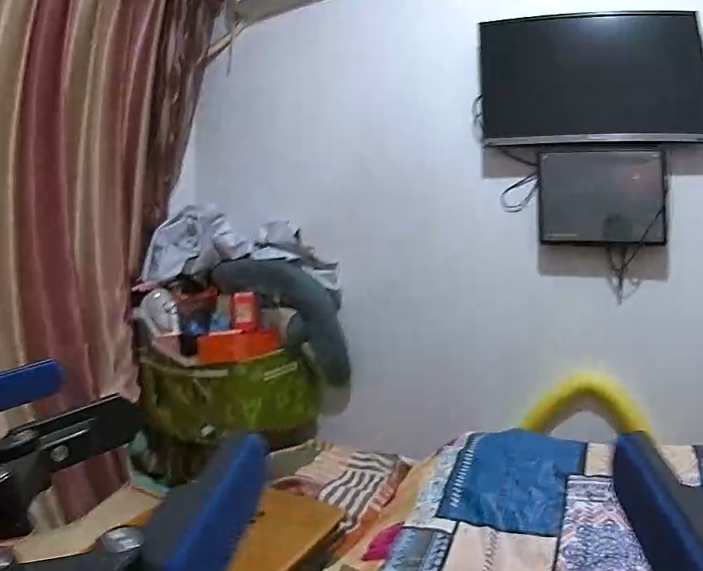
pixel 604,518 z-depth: 64.5 cm.
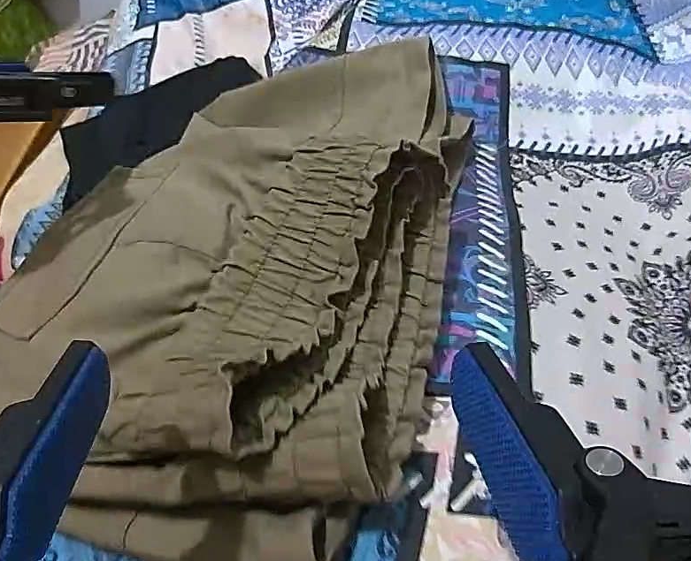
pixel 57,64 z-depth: 92.4 cm.
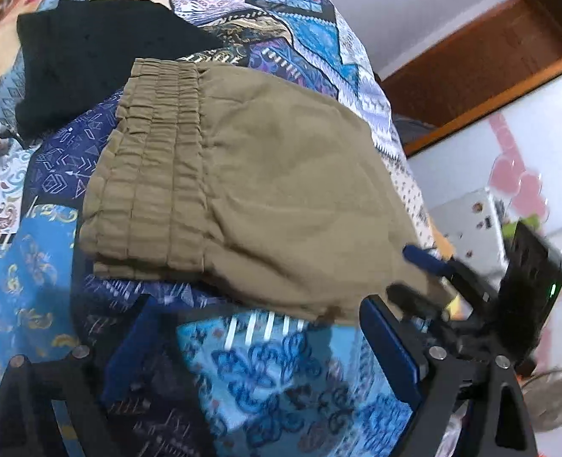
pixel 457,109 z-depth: 156.0 cm.
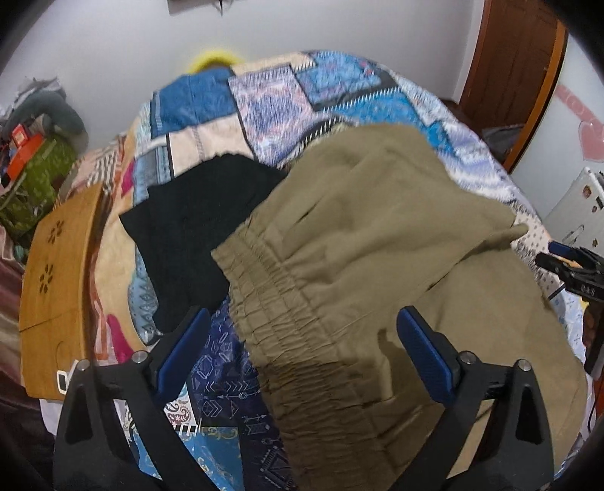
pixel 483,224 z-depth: 17.5 cm.
